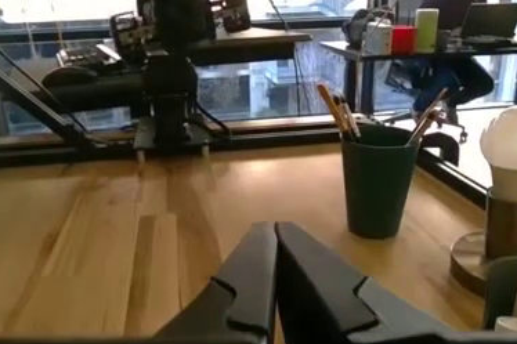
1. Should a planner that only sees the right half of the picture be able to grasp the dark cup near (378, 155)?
yes
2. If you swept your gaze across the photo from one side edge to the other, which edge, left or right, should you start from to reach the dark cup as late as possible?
left
